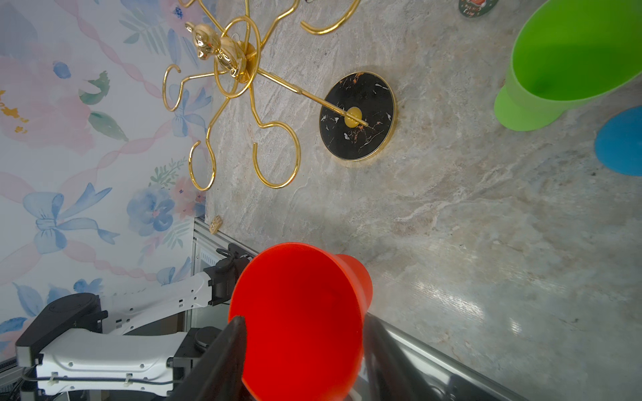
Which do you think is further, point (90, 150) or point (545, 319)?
point (90, 150)

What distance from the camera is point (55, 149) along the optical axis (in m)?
0.500

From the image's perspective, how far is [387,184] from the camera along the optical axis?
42.4cm

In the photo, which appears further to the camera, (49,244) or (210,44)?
(49,244)

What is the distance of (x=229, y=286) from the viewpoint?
560mm

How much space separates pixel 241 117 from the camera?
2.106 feet

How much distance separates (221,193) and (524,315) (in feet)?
2.387

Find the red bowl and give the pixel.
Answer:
(298, 312)

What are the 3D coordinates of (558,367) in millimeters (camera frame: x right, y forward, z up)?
(353, 310, -215)

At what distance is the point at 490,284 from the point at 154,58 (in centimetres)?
89.6

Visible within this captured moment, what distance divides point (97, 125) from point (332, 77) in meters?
0.573

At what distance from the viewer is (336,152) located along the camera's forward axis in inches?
18.01

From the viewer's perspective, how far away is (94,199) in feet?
1.894

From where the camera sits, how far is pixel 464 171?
354 millimetres

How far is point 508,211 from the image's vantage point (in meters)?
0.328

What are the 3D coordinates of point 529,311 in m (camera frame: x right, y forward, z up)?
(0.326, 0.323, -0.150)

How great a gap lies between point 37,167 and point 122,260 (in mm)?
301

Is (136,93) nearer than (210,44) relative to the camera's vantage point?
No
